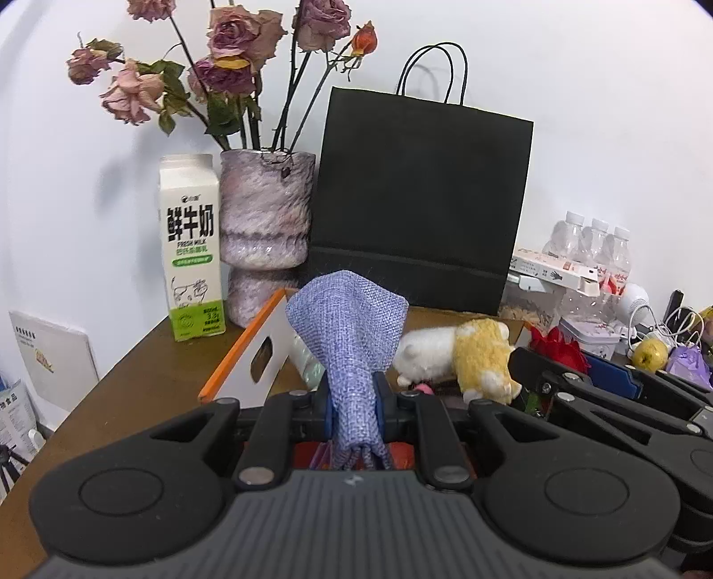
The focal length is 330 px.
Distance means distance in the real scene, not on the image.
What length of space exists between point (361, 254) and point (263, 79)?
1.065 ft

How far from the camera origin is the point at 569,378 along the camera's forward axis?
0.386ft

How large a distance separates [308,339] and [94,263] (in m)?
0.653

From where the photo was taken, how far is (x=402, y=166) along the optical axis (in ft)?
1.213

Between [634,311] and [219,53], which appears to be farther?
[634,311]

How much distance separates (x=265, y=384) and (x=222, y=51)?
335 mm

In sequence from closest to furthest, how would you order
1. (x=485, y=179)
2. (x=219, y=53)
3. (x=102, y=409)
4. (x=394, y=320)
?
(x=394, y=320), (x=219, y=53), (x=102, y=409), (x=485, y=179)

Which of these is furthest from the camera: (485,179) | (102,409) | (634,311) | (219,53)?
(634,311)

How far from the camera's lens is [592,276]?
0.369 metres

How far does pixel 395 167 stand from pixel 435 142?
0.058m

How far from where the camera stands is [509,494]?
0.049 m

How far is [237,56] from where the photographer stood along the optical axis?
0.240 meters

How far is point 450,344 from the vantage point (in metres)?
0.306

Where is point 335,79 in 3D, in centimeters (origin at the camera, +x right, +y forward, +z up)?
(-2.8, 42.4, 32.6)

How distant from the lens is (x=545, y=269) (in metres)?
0.392

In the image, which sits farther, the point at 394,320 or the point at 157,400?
the point at 157,400

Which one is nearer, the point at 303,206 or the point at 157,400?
the point at 157,400

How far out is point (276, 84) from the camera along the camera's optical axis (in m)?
0.428

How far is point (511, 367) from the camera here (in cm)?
16.3

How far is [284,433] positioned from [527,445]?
59 millimetres

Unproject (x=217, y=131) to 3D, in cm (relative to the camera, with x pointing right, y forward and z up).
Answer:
(-16.7, 34.5, 20.1)

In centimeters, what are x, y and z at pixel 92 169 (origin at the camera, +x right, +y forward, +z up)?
(-52.1, 47.1, 25.2)

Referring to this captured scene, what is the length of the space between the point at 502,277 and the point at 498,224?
7.0cm
